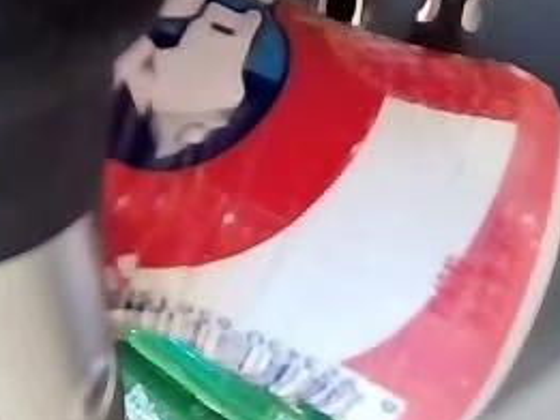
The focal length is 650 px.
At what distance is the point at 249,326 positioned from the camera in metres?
0.097

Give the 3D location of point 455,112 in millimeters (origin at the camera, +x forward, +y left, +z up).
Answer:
(98, -26, 15)

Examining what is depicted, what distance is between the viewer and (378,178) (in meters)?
0.094

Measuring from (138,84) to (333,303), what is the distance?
0.138 feet

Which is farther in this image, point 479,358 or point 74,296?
point 479,358

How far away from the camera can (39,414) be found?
82 mm

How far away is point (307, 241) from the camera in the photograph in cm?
9.3

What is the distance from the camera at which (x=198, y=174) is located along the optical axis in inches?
3.60

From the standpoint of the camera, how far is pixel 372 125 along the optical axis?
3.73 inches

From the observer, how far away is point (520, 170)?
0.098 m

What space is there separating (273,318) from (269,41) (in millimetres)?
41

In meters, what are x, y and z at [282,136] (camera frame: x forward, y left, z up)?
(0.092, 0.000, 0.011)

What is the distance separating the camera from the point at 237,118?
0.301 feet

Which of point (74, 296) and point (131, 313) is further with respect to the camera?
point (131, 313)

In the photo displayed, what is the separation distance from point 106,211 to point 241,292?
2.3 cm

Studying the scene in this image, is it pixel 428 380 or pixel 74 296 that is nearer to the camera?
pixel 74 296

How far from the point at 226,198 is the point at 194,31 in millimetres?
26

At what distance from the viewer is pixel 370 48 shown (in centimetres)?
10.2

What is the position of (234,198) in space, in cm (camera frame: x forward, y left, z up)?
(9.2, 0.6, 0.2)

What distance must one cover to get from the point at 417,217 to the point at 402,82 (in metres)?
0.021

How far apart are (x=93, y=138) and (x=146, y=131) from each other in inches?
1.04
